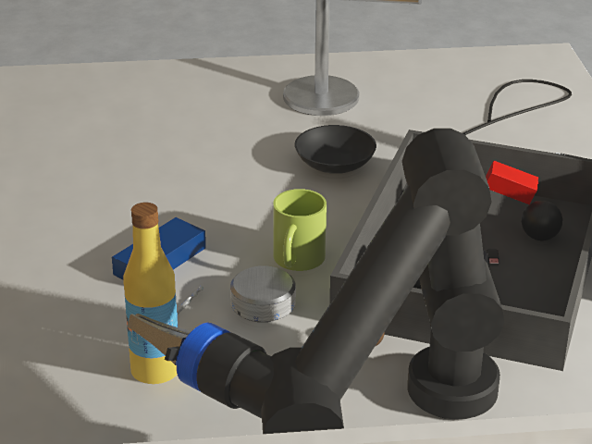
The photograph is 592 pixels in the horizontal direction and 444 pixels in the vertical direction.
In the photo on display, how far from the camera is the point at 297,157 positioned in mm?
2028

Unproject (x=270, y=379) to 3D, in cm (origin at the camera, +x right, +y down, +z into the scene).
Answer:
(-2.6, 16.2, 134.0)

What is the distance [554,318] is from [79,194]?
0.75 metres

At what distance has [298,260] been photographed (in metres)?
1.76

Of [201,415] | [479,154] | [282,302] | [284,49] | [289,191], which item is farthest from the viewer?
[284,49]

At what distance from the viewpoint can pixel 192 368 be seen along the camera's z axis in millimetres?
1381

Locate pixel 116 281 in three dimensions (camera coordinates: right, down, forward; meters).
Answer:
(-0.242, 0.080, 1.748)

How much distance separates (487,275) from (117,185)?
0.69 meters

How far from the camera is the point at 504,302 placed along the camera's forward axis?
5.606 feet

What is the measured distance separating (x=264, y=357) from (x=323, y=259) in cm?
43.5

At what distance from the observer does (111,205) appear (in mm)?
1908

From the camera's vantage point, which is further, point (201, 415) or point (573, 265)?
point (573, 265)

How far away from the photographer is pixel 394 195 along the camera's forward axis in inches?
74.44

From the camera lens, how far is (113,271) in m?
1.76

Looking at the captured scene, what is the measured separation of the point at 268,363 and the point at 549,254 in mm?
594

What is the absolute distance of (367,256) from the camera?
136.3 cm

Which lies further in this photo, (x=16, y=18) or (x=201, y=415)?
(x=16, y=18)
